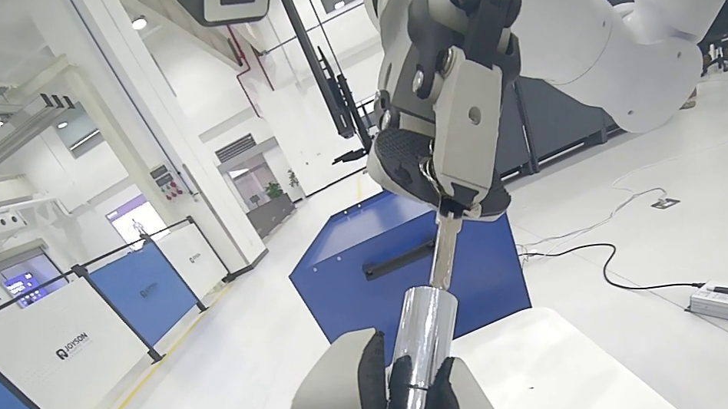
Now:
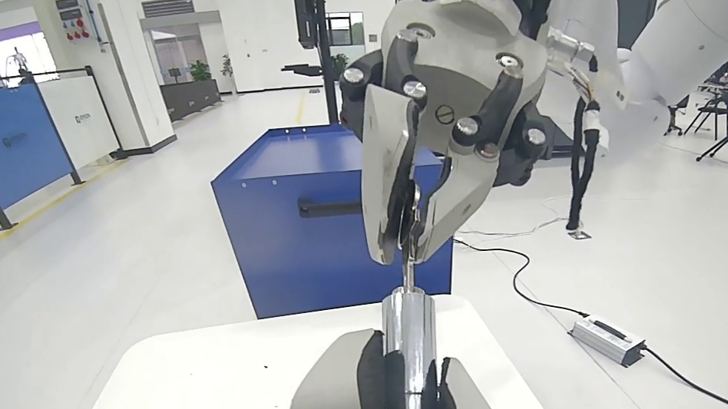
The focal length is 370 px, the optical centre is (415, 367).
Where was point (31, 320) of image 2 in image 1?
out of view
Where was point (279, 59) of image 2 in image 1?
[330, 156]
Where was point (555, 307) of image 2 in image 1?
[661, 286]
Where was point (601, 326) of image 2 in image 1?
[724, 291]
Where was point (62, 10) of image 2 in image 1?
[157, 178]
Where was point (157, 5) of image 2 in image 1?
[227, 150]
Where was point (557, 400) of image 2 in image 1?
[695, 389]
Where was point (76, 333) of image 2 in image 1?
out of view
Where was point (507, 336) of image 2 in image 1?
[613, 333]
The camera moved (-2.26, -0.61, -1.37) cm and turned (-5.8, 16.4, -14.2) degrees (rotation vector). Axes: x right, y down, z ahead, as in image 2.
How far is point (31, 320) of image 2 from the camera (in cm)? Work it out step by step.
In image 1: out of view, so can't triangulate
Estimated depth ~ 178.9 cm
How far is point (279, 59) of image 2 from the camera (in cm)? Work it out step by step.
In image 1: (330, 156)
Lens distortion: too large to triangulate
Estimated depth ~ 573.3 cm
